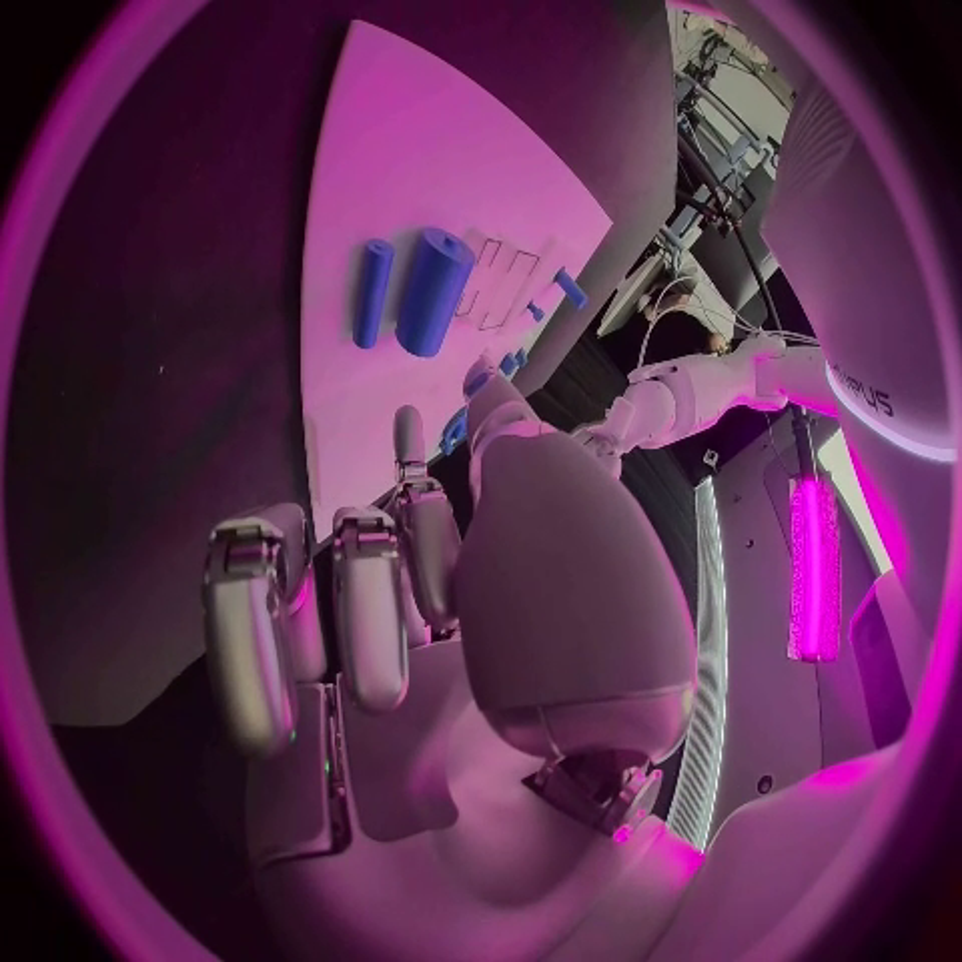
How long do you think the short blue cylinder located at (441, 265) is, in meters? 0.058
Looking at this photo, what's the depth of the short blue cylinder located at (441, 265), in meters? 0.118
